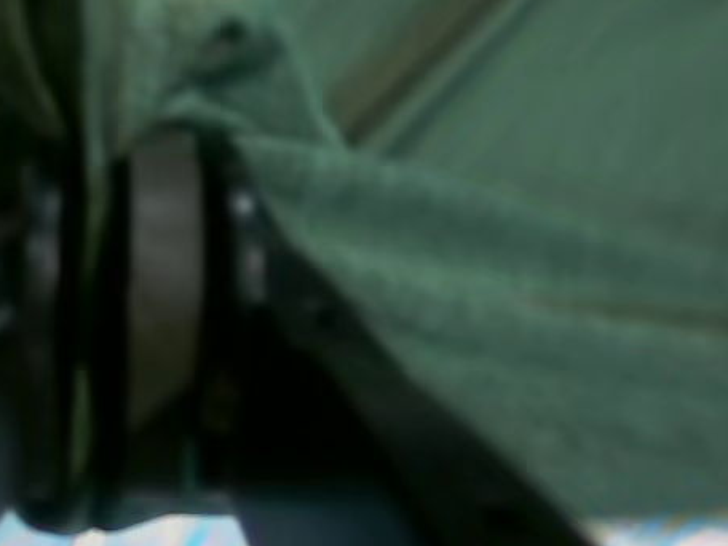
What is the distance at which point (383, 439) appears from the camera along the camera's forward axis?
0.074 metres

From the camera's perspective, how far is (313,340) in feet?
0.281

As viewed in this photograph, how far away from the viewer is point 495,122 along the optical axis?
9.86 inches

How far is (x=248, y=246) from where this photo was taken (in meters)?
0.095

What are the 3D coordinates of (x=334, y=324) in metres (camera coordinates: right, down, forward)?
(-0.003, 0.005, 0.089)

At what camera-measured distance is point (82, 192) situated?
98mm

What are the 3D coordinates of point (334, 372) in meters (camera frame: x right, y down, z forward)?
(-0.003, 0.009, 0.081)

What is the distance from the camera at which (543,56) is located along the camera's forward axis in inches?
10.40

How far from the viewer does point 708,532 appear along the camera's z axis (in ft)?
0.920

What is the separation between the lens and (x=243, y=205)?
0.324 ft

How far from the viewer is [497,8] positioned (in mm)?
258

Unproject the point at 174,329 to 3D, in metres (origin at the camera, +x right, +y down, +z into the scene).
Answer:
(-0.021, 0.006, 0.094)
